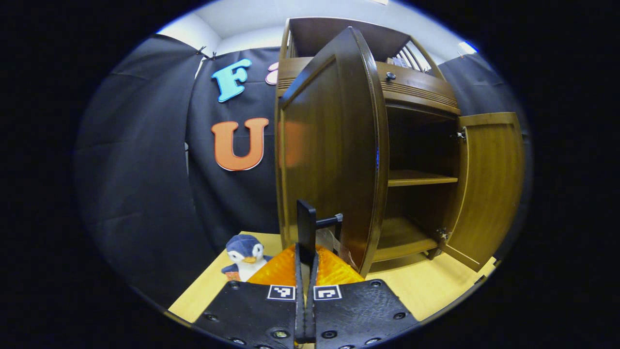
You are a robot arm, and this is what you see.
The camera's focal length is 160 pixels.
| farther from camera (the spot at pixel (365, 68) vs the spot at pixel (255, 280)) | spot at pixel (365, 68) |
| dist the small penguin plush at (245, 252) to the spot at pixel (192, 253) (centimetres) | 58.9 |
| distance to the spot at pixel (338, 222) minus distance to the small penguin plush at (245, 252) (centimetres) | -16.0 |
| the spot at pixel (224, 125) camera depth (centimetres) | 68.3 |
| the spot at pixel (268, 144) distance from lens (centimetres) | 71.6 |
